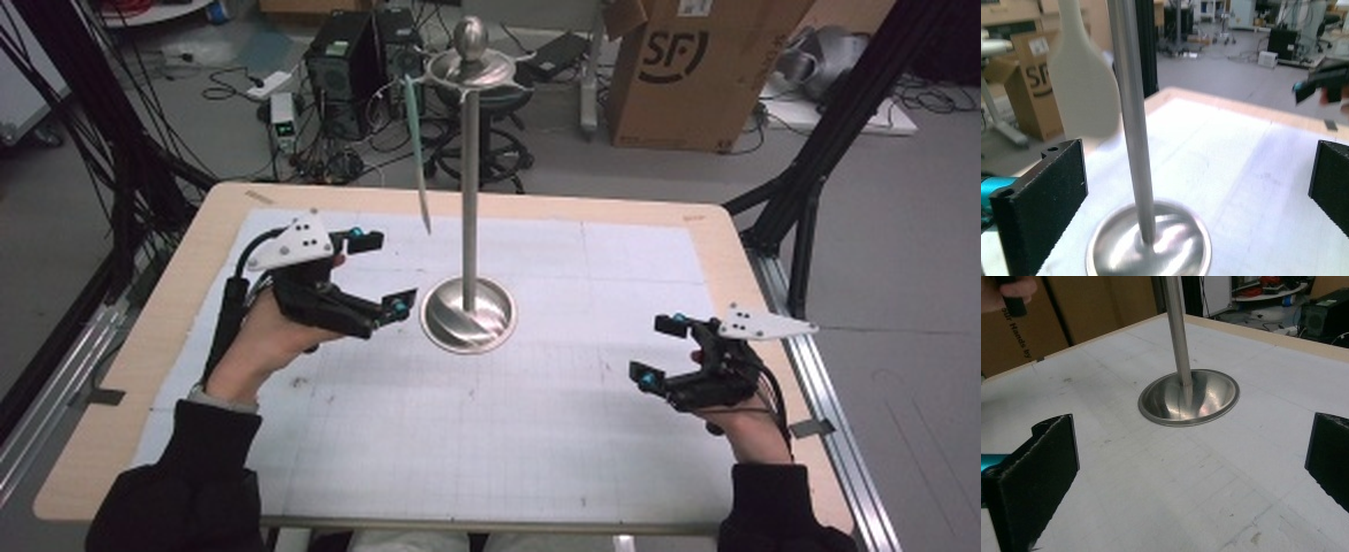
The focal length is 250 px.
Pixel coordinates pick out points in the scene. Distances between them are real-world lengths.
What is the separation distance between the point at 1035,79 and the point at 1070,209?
5.353 feet

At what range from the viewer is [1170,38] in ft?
12.57

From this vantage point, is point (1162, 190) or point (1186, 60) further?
point (1186, 60)

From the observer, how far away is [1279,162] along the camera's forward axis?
430 mm

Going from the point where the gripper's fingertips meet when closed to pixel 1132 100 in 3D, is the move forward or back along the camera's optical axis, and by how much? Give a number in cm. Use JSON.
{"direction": "forward", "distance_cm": 8.6}

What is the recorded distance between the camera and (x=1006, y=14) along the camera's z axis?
7.175 ft

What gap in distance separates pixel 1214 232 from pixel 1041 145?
5.212ft

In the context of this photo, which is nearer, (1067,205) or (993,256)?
(1067,205)

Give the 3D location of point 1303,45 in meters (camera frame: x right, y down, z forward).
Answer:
(1.733, -1.157, 3.043)

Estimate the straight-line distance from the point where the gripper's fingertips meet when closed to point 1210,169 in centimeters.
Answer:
31.9

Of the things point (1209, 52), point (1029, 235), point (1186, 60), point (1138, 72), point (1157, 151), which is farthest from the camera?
point (1209, 52)

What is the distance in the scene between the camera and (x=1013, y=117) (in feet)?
6.43

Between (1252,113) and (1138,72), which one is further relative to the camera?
(1252,113)

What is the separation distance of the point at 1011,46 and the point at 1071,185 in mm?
1549

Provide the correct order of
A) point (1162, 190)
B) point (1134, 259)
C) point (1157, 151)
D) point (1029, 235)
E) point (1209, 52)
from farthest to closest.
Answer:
1. point (1209, 52)
2. point (1157, 151)
3. point (1162, 190)
4. point (1134, 259)
5. point (1029, 235)

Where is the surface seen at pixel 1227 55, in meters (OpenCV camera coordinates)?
(0.879, -1.150, 3.458)

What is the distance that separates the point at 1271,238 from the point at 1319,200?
0.25 metres

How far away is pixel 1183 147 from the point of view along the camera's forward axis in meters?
0.48

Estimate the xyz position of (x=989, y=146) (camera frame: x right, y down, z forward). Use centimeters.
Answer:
(-113.8, 5.6, 164.9)

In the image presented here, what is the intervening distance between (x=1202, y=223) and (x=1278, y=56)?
3.16 m

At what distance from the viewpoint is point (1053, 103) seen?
5.365ft

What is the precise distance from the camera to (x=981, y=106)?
2080 mm

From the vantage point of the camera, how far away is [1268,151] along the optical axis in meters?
0.46

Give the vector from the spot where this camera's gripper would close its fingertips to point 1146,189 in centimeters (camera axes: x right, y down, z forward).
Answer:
(-3.2, 4.2, 13.1)

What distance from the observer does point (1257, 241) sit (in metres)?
0.30

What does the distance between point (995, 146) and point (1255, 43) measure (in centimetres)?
393.5

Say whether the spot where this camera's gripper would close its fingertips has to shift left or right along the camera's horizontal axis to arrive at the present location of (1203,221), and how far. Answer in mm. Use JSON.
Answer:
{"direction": "right", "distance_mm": 38}
